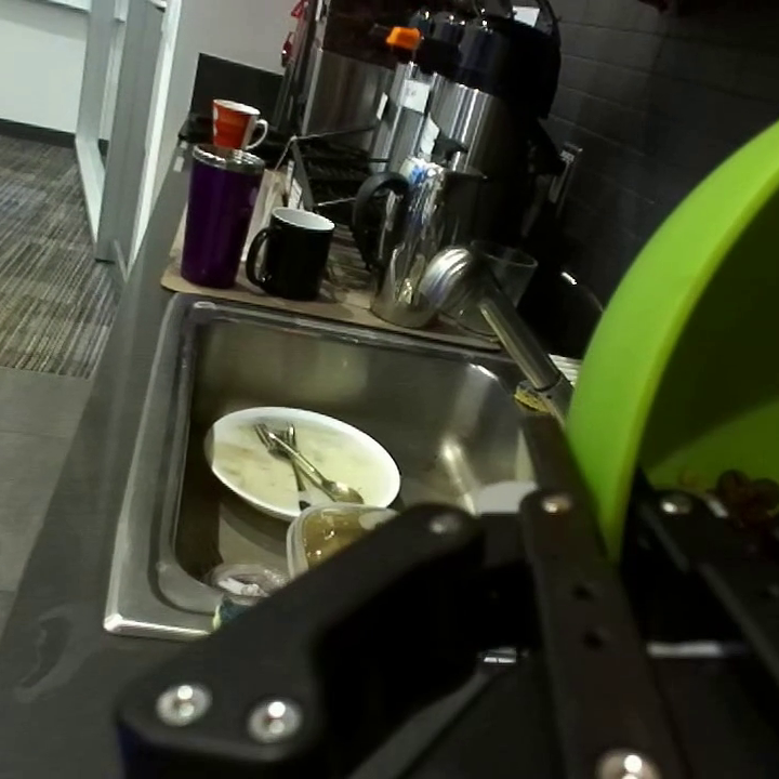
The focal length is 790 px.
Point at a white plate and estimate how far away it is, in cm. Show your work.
Pixel: (370, 460)
Edge pixels: (209, 463), (395, 463)
Apparent size = 395 - 209 = 186 px
Actual size ~ 21.1 cm
Distance = focal length * actual size / apparent size = 790 * 21.1 / 186 = 89.6 cm
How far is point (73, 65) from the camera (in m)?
4.848
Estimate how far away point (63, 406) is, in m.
2.289
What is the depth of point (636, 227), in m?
1.096
